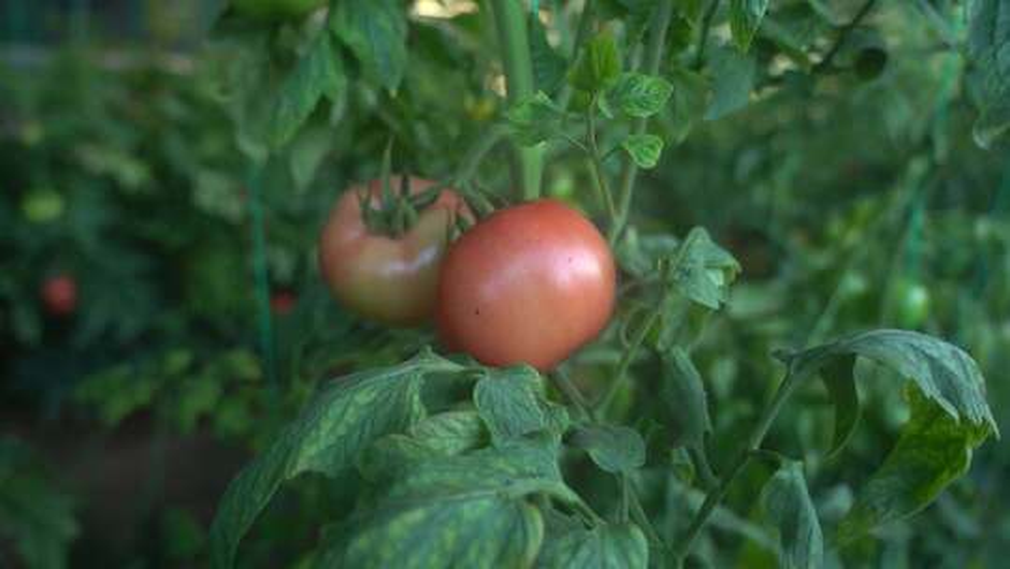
the unripe green tomato at (x=388, y=257) z distance from camera (cm):
67.2
the plant branch at (x=737, y=463) camera distance (cm):
61.4
the green leaf at (x=926, y=427) depth estimate (cm):
60.8
